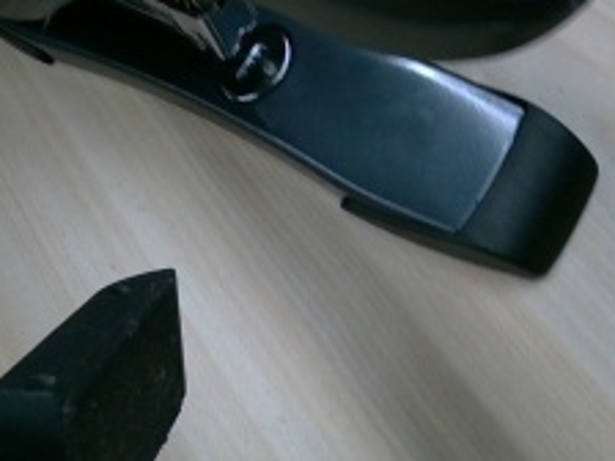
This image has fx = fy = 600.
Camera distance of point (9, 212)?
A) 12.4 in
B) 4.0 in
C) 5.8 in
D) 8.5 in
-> D
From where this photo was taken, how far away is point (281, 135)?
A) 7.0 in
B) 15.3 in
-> A
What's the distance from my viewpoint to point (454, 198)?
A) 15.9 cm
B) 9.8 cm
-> A
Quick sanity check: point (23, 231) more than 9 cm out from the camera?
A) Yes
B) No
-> A
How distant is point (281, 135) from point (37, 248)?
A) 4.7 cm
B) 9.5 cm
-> B
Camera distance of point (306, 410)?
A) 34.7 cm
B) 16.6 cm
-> B
